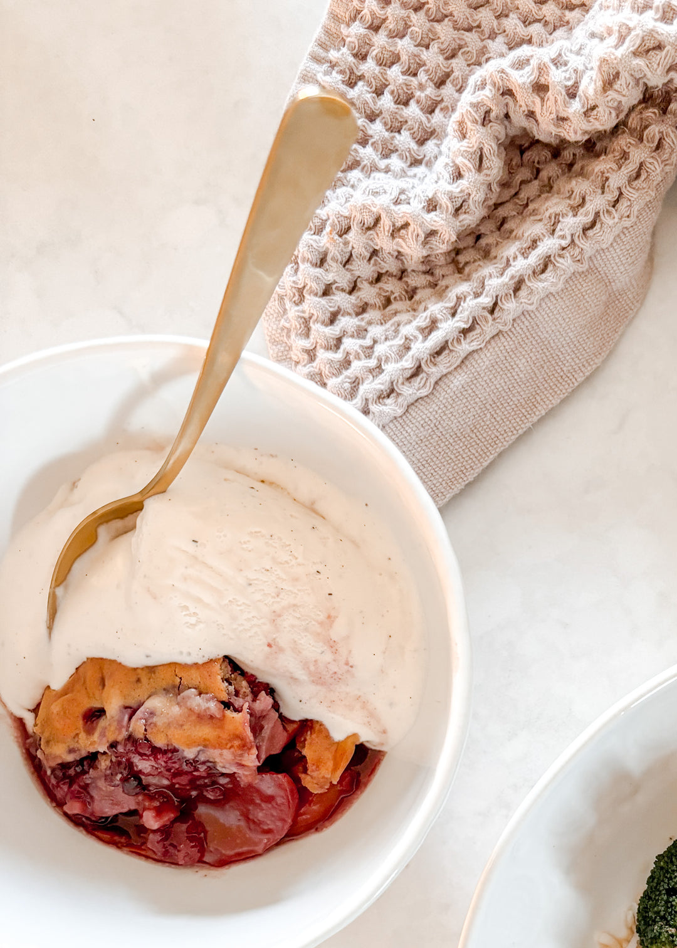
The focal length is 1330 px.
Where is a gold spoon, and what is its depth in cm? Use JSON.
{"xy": [249, 285], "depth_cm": 35.3}
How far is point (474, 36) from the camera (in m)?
0.46
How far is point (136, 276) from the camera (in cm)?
48.2
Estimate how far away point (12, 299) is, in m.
0.48
